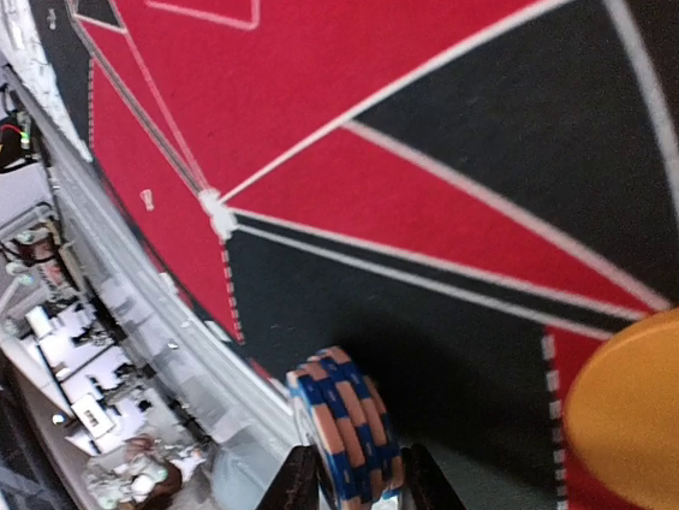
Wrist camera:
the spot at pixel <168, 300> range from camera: 23.8 centimeters.
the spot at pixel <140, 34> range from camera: 9.2 centimeters.
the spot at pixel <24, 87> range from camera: 35.3 centimeters.
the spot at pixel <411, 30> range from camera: 4.5 centimeters.
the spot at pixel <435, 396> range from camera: 8.6 centimeters.
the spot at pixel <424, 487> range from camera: 7.0 centimeters.
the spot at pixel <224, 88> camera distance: 7.9 centimeters.
